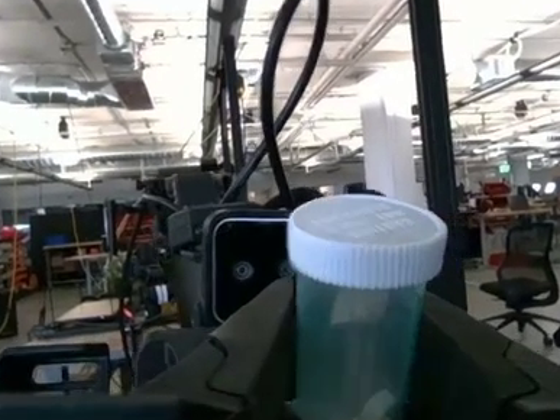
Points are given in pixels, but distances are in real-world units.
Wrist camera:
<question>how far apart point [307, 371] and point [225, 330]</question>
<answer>2 cm</answer>
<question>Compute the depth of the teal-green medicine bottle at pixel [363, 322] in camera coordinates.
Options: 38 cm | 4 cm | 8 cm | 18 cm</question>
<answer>8 cm</answer>
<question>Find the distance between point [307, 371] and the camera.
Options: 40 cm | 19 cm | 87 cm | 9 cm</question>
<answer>9 cm</answer>
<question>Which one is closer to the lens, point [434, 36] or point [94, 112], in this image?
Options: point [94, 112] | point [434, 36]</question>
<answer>point [434, 36]</answer>
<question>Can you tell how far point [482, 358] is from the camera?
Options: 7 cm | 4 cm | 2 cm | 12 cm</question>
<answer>7 cm</answer>
